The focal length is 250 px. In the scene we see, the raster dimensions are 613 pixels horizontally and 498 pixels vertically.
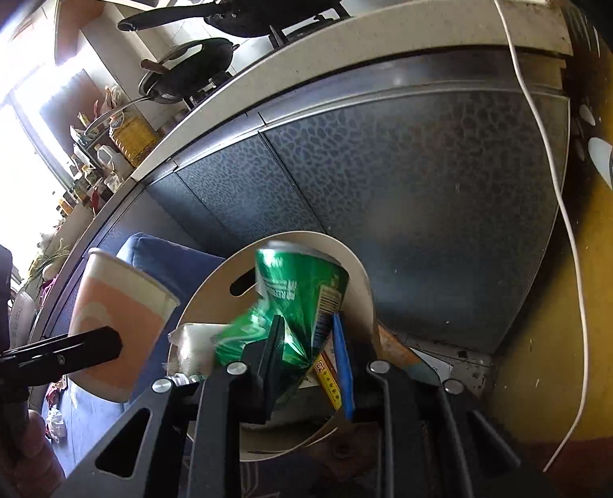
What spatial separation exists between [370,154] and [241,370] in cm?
25.8

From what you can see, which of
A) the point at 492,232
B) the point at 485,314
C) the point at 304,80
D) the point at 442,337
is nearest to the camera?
the point at 304,80

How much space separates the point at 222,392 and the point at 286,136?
1.010 ft

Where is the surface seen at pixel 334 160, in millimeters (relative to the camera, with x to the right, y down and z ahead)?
(35, -112, 298)

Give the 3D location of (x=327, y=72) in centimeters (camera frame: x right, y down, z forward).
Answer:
(2.0, -17.1, 19.3)

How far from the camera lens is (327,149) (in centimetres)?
28.7

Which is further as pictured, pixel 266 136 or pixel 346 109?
pixel 266 136

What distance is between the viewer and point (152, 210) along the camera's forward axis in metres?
0.837

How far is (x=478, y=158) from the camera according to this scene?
186 millimetres

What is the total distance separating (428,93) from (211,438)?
25.9cm

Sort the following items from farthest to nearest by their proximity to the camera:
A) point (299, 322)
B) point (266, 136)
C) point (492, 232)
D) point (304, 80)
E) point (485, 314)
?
point (485, 314) > point (266, 136) > point (492, 232) > point (304, 80) > point (299, 322)

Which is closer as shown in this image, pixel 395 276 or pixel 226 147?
pixel 226 147

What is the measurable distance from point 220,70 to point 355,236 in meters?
0.632

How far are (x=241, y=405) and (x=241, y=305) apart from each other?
0.203 m

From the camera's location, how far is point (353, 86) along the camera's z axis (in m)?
0.201

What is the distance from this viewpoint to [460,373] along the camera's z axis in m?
0.512

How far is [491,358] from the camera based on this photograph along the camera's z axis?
0.478 meters

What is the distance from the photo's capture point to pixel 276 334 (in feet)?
0.324

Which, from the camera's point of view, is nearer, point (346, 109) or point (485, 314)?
point (346, 109)

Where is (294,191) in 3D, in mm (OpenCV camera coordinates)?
(-19, -93, 391)

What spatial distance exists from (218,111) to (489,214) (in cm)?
37.2

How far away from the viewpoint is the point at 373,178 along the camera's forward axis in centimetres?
28.9

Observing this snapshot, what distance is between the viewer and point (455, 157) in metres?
0.203
